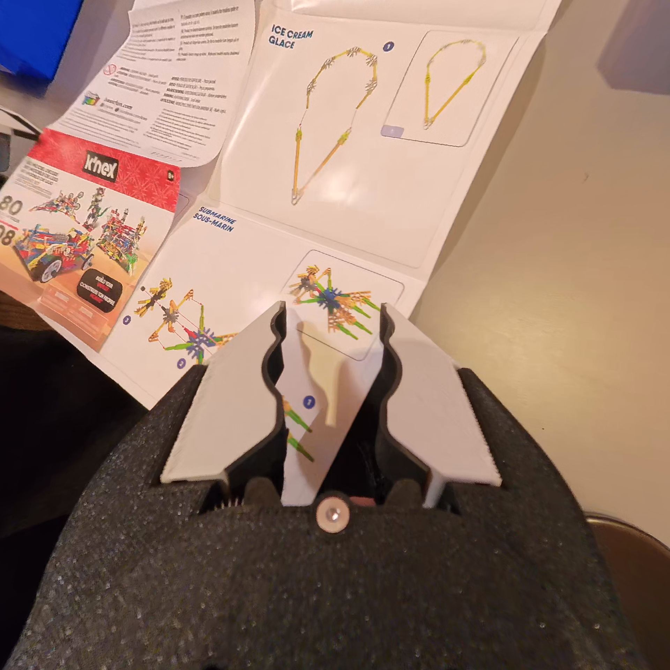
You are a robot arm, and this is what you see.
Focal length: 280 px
Query: Which is nearer to us in this shot, point (x=156, y=383) or point (x=509, y=359)? Format: JSON
Result: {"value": "point (x=509, y=359)"}
Query: How far is point (x=404, y=306) from where the picture was taken? I need it in centimetres. Round it. Format: JSON
Result: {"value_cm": 16}
Query: depth of point (x=399, y=341)
I need it in centimetres. Round it. Format: JSON
Result: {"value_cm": 11}
Query: How far into the scene is point (x=435, y=45), counting from the camera? I need it in centimetres. Round it. Format: JSON
Result: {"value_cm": 16}
Query: Tell me the distance from the viewpoint to point (x=600, y=247). I need it in centimetres. Round it. Format: JSON
Result: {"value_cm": 13}
Query: Quick one: depth of point (x=74, y=209)? I need it in centimetres. Round it. Format: JSON
Result: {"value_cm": 24}
Query: Please give distance of point (x=399, y=341) from point (x=435, y=45). I need it in centimetres. Round it. Format: JSON
Result: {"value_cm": 18}
